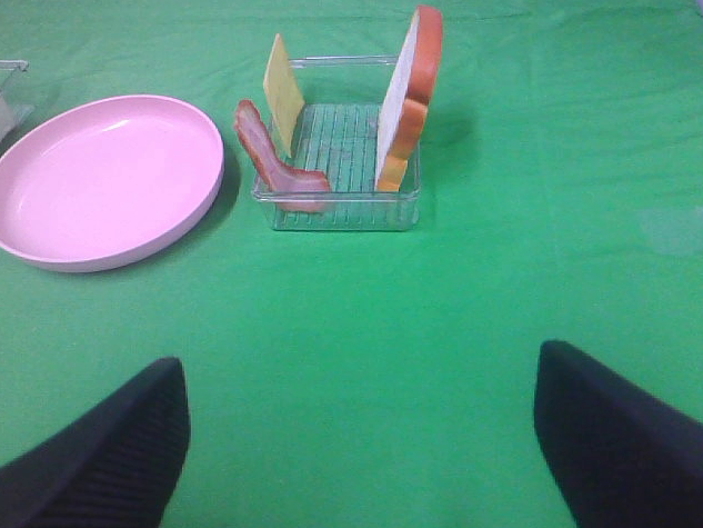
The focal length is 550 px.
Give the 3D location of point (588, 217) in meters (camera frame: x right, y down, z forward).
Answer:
(0.193, -0.038, 0.454)

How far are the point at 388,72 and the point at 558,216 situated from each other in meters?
0.238

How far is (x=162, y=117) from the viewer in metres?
0.545

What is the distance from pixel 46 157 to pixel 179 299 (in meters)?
0.225

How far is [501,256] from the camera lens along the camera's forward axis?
1.429ft

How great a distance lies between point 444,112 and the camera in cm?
54.9

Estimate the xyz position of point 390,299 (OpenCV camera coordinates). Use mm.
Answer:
(29, 27, 418)

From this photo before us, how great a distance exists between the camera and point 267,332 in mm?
407

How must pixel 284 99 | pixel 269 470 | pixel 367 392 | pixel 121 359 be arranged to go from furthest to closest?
pixel 284 99, pixel 121 359, pixel 367 392, pixel 269 470

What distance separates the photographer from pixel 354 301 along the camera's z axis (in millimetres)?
419

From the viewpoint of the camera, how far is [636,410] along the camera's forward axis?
0.088 meters

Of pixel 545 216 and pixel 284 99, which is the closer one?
pixel 545 216

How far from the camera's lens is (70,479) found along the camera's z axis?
0.248 feet

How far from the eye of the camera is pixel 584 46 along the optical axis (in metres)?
0.601

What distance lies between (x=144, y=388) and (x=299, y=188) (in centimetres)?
36.9

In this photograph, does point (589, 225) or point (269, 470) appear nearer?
point (269, 470)

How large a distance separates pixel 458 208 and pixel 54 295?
13.08 inches

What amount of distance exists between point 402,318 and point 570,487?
0.300m

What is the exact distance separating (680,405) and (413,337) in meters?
0.171

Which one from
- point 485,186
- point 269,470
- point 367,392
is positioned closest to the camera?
point 269,470

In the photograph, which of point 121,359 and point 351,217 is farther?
point 351,217

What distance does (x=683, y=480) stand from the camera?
2.84 inches

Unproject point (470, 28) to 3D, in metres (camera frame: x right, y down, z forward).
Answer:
(0.137, -0.272, 0.637)
